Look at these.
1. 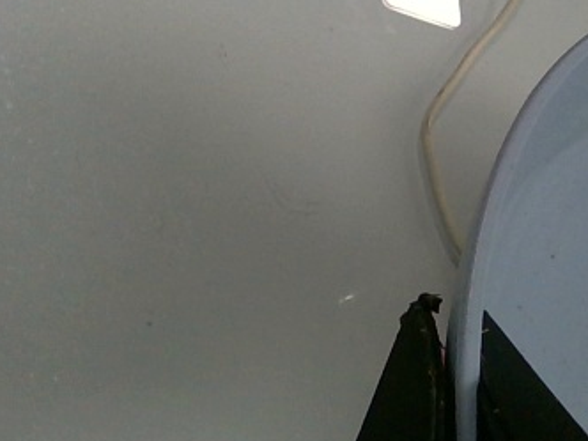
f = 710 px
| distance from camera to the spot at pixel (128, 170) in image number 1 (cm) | 37.8 |
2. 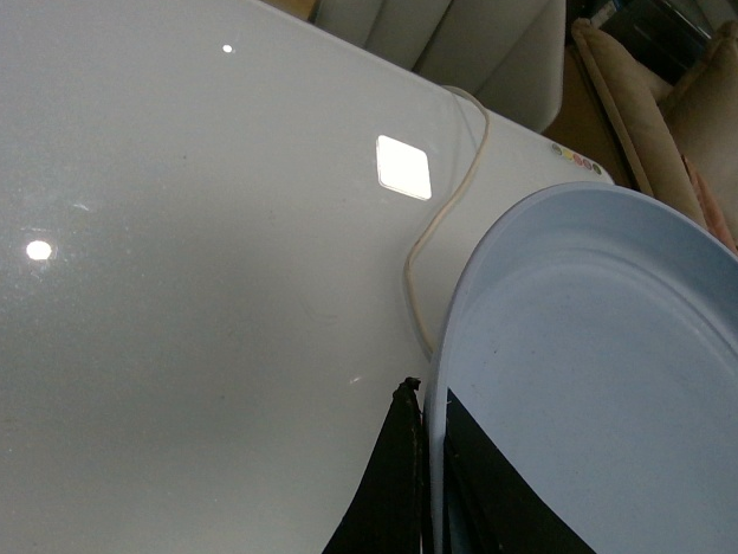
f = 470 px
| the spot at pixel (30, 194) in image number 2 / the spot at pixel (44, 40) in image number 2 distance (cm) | 15.6 |
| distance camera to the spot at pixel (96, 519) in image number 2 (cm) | 27.2 |
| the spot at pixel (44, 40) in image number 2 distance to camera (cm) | 39.5 |
